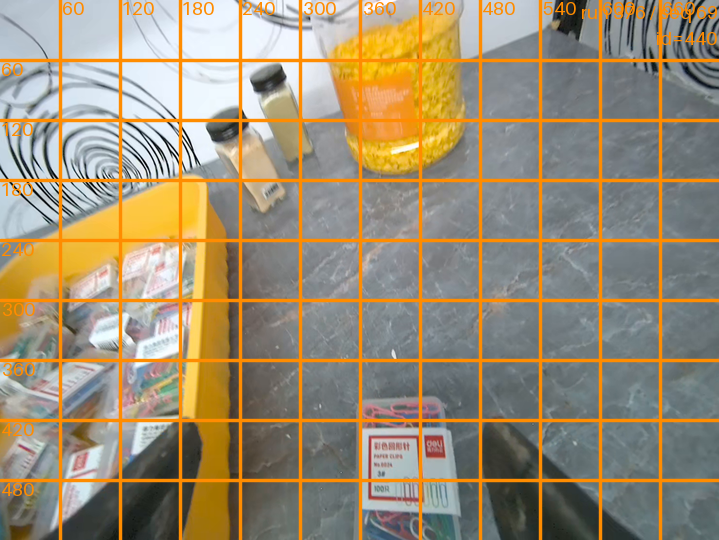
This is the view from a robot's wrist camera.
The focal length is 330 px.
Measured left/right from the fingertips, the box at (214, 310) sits 10.2 centimeters to the left.
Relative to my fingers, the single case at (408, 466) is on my right.
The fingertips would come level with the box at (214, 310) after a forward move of 15.1 centimeters.
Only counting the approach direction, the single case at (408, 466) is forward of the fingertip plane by 4.4 centimeters.
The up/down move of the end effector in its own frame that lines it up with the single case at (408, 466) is 8.5 centimeters down.
